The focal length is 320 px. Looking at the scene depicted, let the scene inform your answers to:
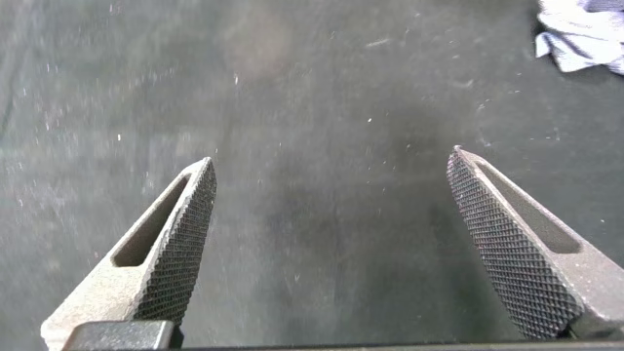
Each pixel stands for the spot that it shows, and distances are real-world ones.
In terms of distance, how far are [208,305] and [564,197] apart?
0.731 ft

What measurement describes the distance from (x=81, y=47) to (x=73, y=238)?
161 mm

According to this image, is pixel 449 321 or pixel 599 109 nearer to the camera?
pixel 449 321

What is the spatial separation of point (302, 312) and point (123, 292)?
12.9 centimetres

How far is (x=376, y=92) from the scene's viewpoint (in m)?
0.22

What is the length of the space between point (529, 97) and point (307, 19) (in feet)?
0.56

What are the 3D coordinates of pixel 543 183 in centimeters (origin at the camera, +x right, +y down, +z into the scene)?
(14.6, 0.6, 19.2)

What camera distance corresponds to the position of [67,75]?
250mm

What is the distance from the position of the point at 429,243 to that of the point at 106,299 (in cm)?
16.8

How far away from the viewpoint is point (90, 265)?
0.647 ft

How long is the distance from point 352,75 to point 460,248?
0.14m

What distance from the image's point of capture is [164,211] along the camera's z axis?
0.303 feet

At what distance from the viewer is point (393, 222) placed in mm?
193

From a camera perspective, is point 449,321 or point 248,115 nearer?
point 449,321

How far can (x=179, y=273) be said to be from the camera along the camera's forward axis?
0.295 ft

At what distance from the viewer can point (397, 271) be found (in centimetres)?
18.4

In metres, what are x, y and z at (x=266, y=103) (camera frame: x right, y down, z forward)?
(-0.028, -0.051, 0.227)

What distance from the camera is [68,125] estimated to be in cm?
23.4

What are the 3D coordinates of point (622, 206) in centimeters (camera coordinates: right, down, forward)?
(18.5, 1.9, 18.3)

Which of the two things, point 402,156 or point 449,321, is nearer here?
point 449,321

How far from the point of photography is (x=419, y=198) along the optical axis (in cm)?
19.7
